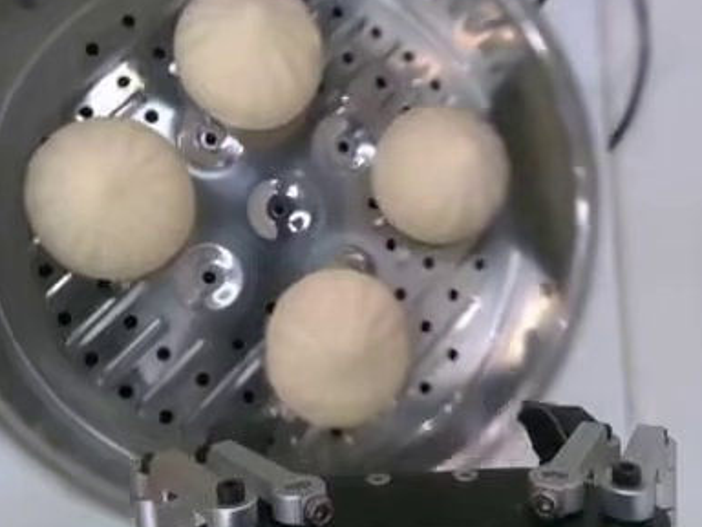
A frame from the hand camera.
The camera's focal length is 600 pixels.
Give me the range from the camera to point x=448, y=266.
Around 33.6 cm.
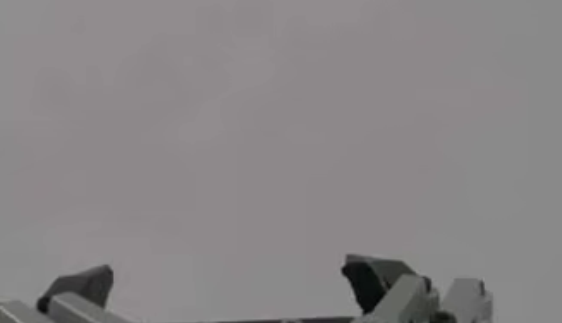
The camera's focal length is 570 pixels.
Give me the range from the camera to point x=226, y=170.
Around 50.4 cm.
